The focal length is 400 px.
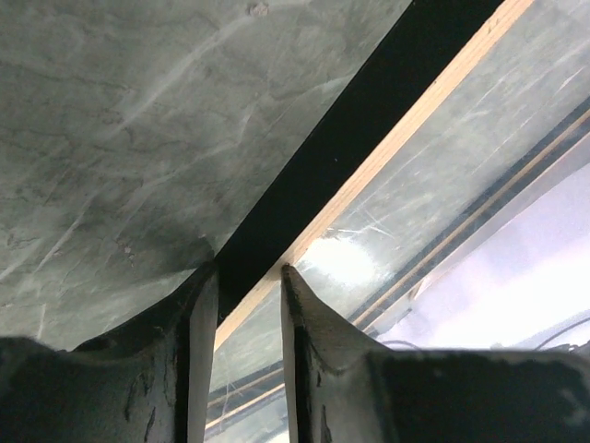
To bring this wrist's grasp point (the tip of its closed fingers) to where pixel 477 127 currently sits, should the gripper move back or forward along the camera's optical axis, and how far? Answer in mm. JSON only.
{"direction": "forward", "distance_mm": 80}

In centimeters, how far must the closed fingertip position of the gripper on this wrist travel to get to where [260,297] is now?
1.5

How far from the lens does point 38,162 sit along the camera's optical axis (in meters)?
0.075

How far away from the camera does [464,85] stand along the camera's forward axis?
174mm

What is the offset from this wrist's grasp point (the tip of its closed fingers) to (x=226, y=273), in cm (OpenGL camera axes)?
(-0.9, -0.1, -0.2)

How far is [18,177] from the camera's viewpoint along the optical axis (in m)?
0.075

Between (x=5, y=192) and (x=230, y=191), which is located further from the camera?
(x=230, y=191)

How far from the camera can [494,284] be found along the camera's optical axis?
0.884 m

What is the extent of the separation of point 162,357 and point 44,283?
60mm

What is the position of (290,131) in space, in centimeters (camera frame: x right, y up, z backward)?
(-0.1, 2.7, -12.1)

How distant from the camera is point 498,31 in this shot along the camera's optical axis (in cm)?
11.2

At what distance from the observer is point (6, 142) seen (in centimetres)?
6.8

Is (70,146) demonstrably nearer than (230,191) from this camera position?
Yes

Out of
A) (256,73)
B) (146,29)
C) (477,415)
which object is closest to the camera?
(477,415)

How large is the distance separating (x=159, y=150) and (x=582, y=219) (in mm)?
922

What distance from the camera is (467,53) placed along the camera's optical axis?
0.364ft

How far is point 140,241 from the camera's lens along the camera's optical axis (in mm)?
115

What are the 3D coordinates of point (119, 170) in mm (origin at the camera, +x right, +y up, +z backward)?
(-41, 12, -89)

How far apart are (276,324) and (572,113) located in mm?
306

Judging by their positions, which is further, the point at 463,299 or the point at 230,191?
the point at 463,299

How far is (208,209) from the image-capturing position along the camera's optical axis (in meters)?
0.124

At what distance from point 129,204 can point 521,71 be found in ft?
0.652

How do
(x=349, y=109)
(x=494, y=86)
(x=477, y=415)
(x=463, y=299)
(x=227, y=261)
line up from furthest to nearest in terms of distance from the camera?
(x=463, y=299)
(x=494, y=86)
(x=227, y=261)
(x=349, y=109)
(x=477, y=415)

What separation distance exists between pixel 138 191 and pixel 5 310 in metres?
0.049

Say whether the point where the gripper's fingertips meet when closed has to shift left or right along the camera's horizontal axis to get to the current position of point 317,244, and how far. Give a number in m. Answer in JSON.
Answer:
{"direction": "right", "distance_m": 0.028}

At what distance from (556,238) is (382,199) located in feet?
2.528

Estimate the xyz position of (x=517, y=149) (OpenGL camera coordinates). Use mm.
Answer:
(179, 58, -333)
